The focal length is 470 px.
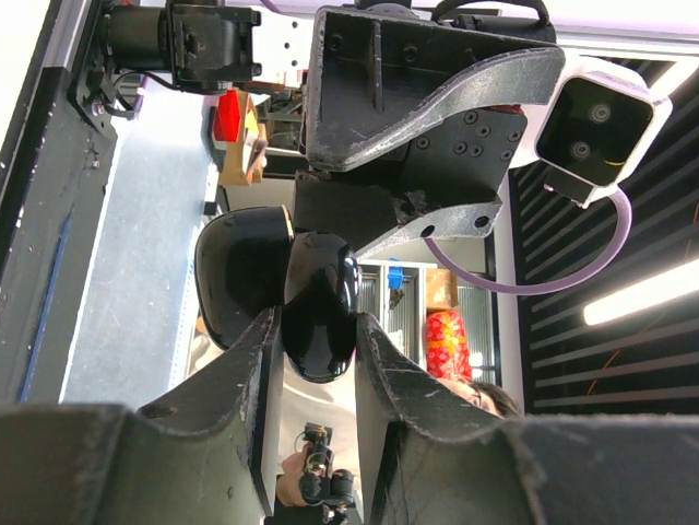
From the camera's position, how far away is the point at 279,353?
130mm

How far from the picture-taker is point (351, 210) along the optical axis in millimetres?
199

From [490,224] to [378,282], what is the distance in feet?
12.810

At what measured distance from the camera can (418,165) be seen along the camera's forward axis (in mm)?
227

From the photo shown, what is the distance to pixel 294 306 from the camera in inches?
5.11

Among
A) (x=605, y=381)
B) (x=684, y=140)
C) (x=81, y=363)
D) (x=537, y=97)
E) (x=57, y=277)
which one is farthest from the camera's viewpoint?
(x=605, y=381)

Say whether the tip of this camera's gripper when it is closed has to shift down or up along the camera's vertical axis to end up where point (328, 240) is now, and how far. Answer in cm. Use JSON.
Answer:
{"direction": "up", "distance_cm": 2.6}

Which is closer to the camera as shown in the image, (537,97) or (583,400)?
(537,97)

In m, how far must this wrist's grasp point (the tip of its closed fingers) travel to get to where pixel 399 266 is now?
4.102

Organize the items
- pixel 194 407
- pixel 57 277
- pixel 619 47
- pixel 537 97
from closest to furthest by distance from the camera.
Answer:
pixel 194 407 → pixel 537 97 → pixel 57 277 → pixel 619 47

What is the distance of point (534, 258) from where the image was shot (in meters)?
4.295

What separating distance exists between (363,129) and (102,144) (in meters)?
0.420

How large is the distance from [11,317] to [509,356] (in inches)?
168.44

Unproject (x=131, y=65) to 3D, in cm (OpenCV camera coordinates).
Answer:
(-22.3, -20.2, 46.6)

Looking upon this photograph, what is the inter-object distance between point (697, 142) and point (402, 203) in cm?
323.8

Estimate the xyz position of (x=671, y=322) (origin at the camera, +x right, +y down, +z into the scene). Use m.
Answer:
(1.890, 0.352, 2.897)

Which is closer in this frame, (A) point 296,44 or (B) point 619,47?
(A) point 296,44

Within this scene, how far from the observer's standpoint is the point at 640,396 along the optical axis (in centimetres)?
306.6

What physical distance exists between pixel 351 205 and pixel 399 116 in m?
0.051

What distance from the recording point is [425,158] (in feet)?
0.738

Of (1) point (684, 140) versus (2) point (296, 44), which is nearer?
(2) point (296, 44)

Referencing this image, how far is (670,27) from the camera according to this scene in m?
0.844

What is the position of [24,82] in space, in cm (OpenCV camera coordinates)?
(-25.6, -14.2, 35.1)

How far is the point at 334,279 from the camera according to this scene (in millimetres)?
127

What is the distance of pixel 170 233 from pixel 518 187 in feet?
13.954

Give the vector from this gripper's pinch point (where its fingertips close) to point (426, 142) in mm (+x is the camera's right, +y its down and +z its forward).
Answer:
(46, -74, 72)

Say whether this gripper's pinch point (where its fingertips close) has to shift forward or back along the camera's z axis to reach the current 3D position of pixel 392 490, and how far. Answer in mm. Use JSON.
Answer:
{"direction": "back", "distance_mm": 78}
